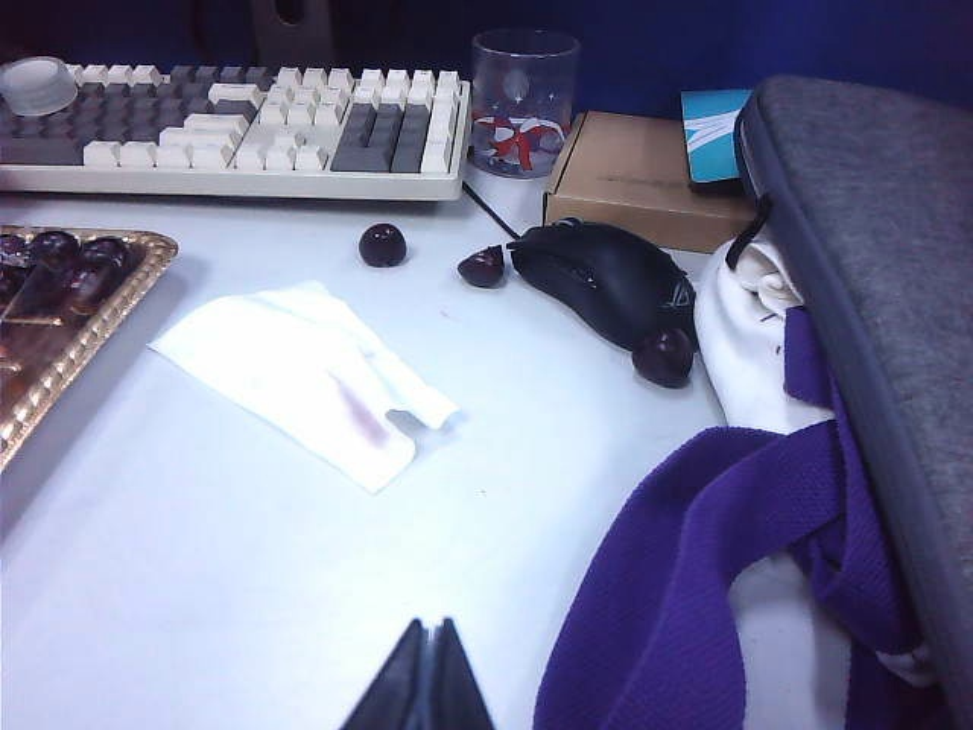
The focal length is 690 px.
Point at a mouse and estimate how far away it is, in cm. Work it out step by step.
Pixel: (624, 285)
Edge pixels: (585, 320), (643, 239)
Apparent size = √((643 − 585)² + (320 − 239)²) = 100 px
Actual size ≈ 5.5 cm
Depth = focal length × actual size / apparent size = 690 × 5.5 / 100 = 38.0 cm
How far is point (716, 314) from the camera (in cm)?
33.0
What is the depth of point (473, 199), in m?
0.506
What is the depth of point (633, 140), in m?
0.539
